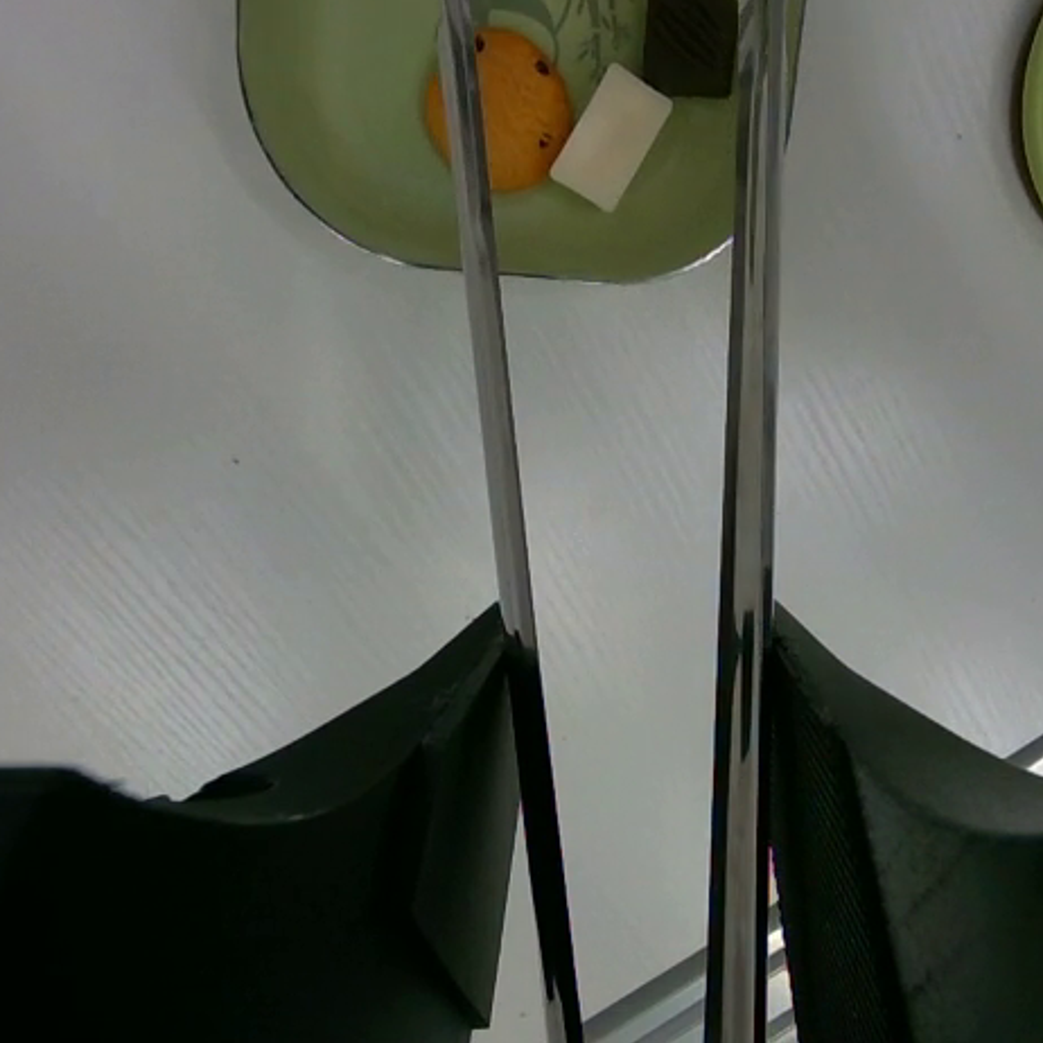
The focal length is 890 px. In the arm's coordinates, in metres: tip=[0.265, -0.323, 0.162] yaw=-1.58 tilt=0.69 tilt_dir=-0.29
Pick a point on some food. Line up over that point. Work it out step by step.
Food: pixel (626, 116)
Where the gripper would land: (543, 474)
Offset right in the image: about 0.024 m
Offset up in the image: about 0.105 m
Image right, in the arm's axes = (cos(yaw), sin(yaw)) = (cos(-1.58), sin(-1.58)) = (-0.009, -1.000)
Image up, in the arm's axes = (-sin(yaw), cos(yaw)) = (1.000, -0.009)
Move = offset right * image right + offset up * image up = 0.024 * (-0.009, -1.000) + 0.105 * (1.000, -0.009) = (0.105, -0.025) m
Goal = tip + move = (0.265, -0.323) + (0.105, -0.025) = (0.370, -0.348) m
Distance to move = sqrt(0.105^2 + (-0.025)^2) = 0.108 m
Lined up before moving (within 0.02 m)? 0.108 >= 0.02, so no
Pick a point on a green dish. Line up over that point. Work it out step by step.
Green dish: pixel (335, 37)
Where the gripper would land: (543, 474)
Offset right in the image: about -0.054 m
Offset up in the image: about 0.126 m
Image right, in the arm's axes = (cos(yaw), sin(yaw)) = (cos(-1.58), sin(-1.58)) = (-0.009, -1.000)
Image up, in the arm's axes = (-sin(yaw), cos(yaw)) = (1.000, -0.009)
Move = offset right * image right + offset up * image up = -0.054 * (-0.009, -1.000) + 0.126 * (1.000, -0.009) = (0.126, 0.053) m
Goal = tip + move = (0.265, -0.323) + (0.126, 0.053) = (0.391, -0.270) m
Distance to move = sqrt(0.126^2 + 0.053^2) = 0.137 m
Lined up before moving (within 0.02 m)? 0.137 >= 0.02, so no
